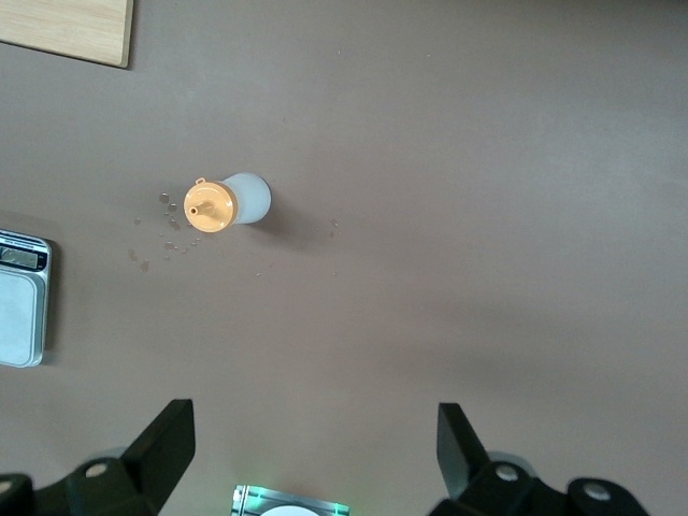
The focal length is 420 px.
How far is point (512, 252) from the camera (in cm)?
60.2
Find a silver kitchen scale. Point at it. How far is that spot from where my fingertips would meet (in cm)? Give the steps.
Where the fingertips would meet: at (319, 411), depth ~ 16.4 cm
Silver kitchen scale: at (25, 255), depth ~ 59.6 cm
Forward = object depth - fingertip depth = 59.6 - 16.4 = 43.2 cm
Right of the fingertips ~ -45.5 cm
Down from the fingertips ~ -6.7 cm
Straight-line distance = sqrt(forward**2 + right**2 + down**2) = sqrt(43.2**2 + (-45.5)**2 + (-6.7)**2) = 63.1 cm
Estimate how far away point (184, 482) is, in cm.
69.7
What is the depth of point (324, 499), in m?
0.697
